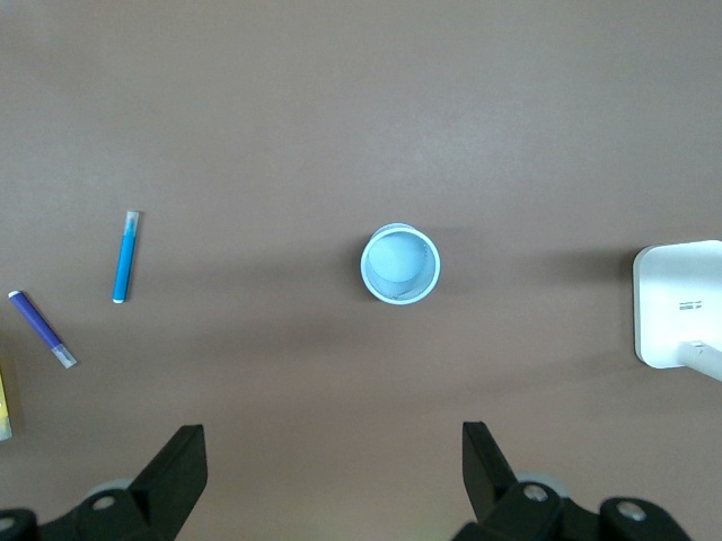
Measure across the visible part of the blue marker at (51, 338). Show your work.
True size ≈ 13.3 cm
Edges: (13, 292), (73, 365)
Size in the image = √((73 − 13)² + (365 − 292)²) = 94 px
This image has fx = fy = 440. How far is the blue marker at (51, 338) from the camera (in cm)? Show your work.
Distance from the camera = focal length × true size / size in the image = 440 × 13.3 / 94 = 62.3 cm
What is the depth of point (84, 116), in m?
0.582
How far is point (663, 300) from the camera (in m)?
0.574
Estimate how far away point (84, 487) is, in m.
0.678
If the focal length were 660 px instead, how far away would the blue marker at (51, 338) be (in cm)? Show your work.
Distance from the camera = focal length × true size / size in the image = 660 × 13.3 / 94 = 93.4 cm
